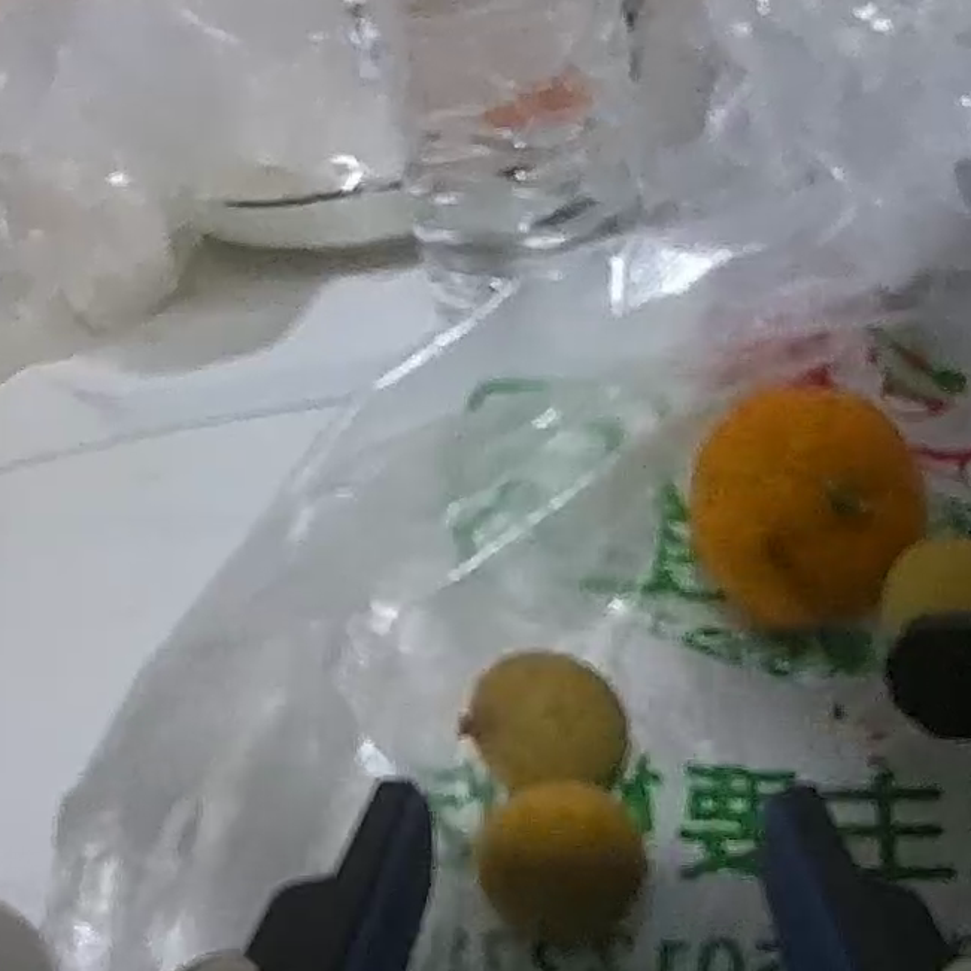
Operator: Which one is more distant from the lens: the yellow-green fruit located at (561, 859) or the orange located at (809, 497)?
Robot: the orange
Operator: How wide must the gripper open to fit around the yellow-green fruit located at (561, 859)?
Robot: 2.4 cm
Operator: Does the width of the orange located at (809, 497) exceed 2 cm?
Robot: yes
Operator: What's the straight distance from the yellow-green fruit located at (561, 859) over to the orange located at (809, 497)?
Robot: 7.2 cm
